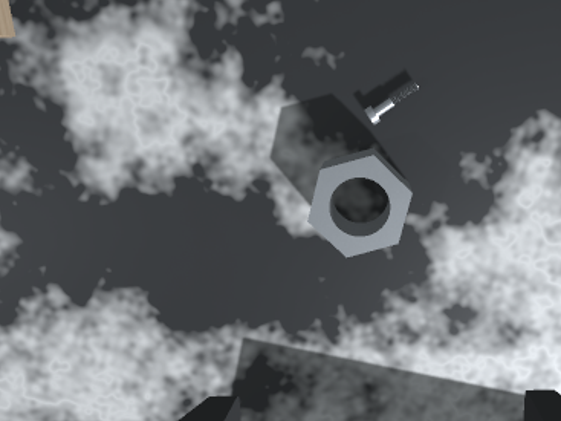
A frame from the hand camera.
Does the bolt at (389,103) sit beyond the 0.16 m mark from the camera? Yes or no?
yes
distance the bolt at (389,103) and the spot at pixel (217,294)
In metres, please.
0.117 m
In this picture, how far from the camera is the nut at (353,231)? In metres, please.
0.228 m
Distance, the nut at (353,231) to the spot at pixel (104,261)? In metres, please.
0.114 m
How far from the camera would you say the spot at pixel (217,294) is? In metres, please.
0.262 m
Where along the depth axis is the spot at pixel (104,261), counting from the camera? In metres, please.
0.266 m
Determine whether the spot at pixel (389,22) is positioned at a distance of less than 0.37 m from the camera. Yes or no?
yes
